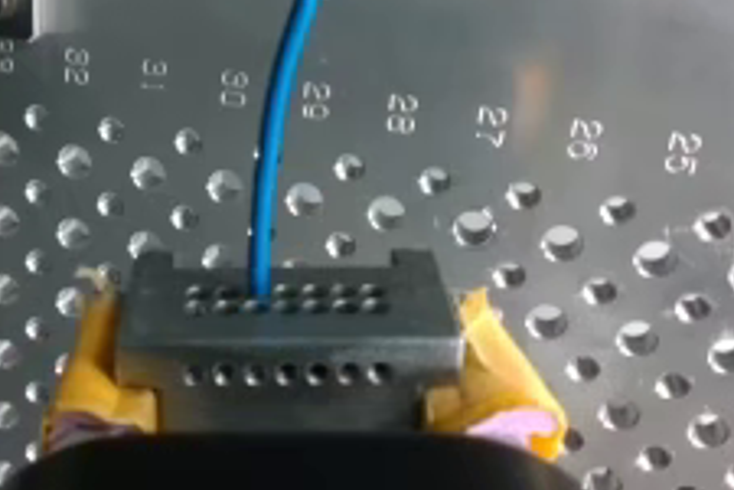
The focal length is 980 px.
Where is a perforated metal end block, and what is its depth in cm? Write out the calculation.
Pixel: (314, 360)
Edge pixels: (119, 341), (461, 341)
Size in pixels = 461 - 119 = 342 px
Real size: about 4.0 cm
Distance from the camera = focal length * real size / size in pixels = 980 * 4.0 / 342 = 11.5 cm
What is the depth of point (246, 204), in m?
0.240
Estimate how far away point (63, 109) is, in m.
0.244
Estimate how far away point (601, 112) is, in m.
0.212
